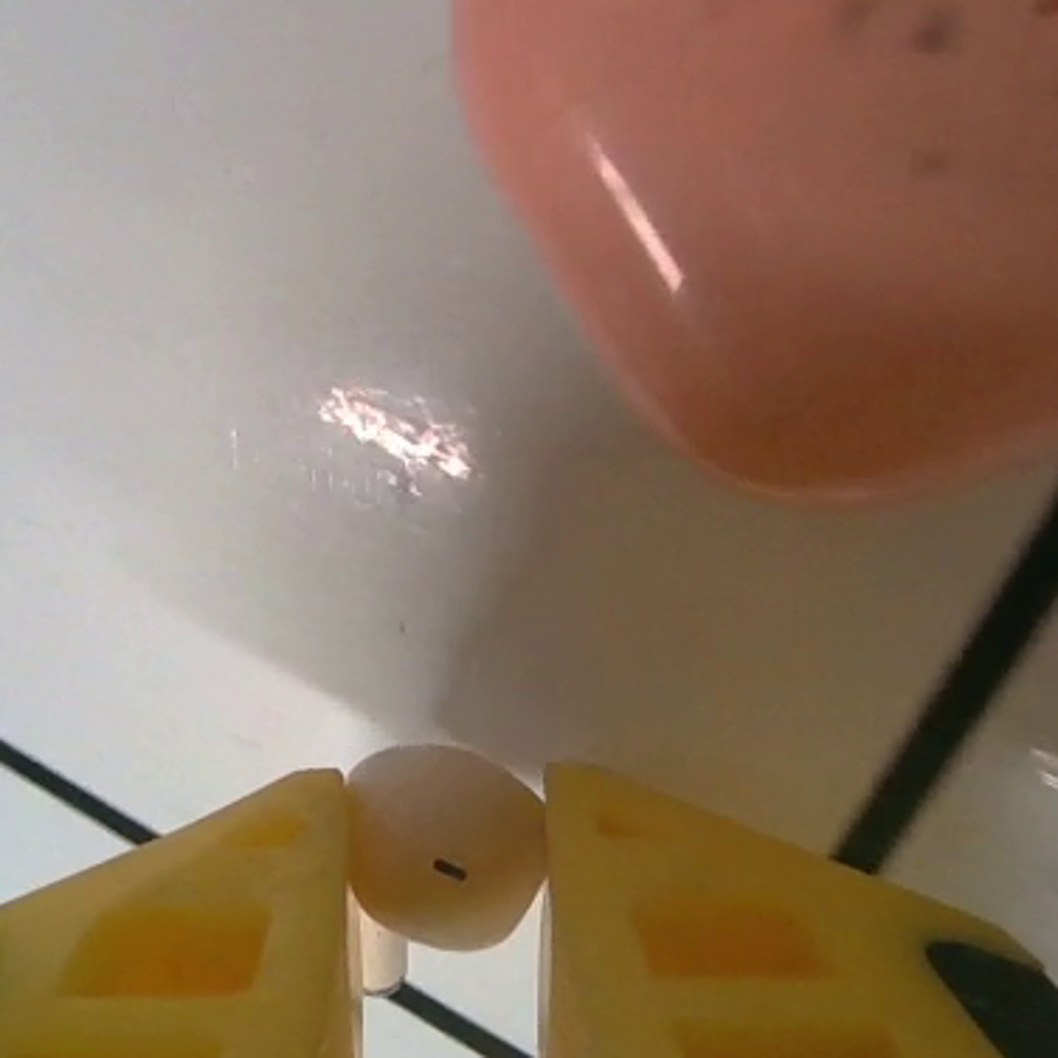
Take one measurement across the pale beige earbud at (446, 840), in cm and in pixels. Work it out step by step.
Physical size ≈ 1.5 cm
Edges: (441, 746), (452, 948)
Apparent size = √((452 − 441)² + (948 − 746)²) = 202 px
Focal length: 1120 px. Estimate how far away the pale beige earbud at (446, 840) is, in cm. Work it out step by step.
Depth = focal length × physical size / apparent size = 1120 × 1.5 / 202 = 8.3 cm
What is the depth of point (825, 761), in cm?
8.9
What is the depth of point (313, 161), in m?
0.089
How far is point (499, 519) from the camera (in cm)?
9.3
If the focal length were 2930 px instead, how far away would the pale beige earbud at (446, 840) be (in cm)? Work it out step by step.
Depth = focal length × physical size / apparent size = 2930 × 1.5 / 202 = 21.8 cm
